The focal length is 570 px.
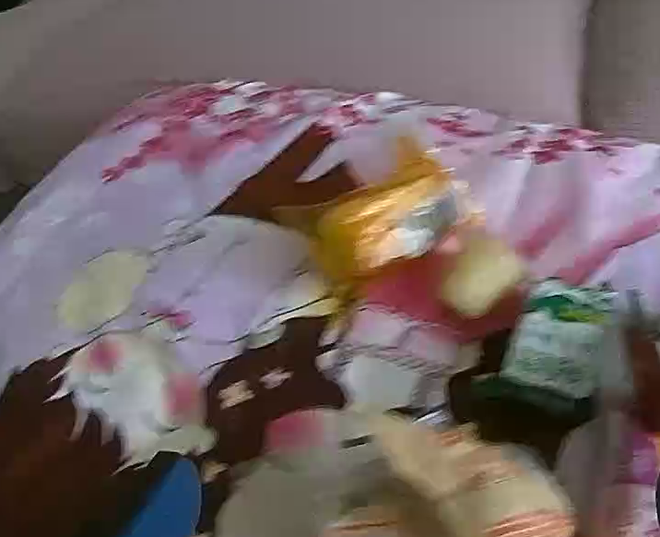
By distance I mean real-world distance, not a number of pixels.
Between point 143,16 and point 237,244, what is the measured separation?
1.789 ft

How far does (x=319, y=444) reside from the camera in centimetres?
24.6

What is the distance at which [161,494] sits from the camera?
94 millimetres

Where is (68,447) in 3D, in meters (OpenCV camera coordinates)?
(-0.135, 0.087, 0.255)

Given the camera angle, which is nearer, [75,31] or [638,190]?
[638,190]

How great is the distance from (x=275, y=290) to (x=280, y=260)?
21 millimetres

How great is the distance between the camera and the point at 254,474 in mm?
241

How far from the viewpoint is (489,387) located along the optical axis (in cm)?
24.2

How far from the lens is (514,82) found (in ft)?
1.58

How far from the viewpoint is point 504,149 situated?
1.214ft

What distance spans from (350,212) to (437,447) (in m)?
0.14

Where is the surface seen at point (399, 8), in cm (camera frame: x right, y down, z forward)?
(7.0, -29.8, 59.9)

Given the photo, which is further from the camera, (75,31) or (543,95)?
(75,31)

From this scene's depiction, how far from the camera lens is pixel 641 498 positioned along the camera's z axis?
0.17 meters

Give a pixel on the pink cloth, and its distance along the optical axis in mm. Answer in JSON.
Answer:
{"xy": [76, 403], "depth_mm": 272}

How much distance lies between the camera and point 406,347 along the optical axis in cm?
27.6

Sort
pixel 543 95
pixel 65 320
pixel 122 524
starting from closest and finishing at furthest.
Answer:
pixel 122 524
pixel 65 320
pixel 543 95

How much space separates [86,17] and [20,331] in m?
0.69
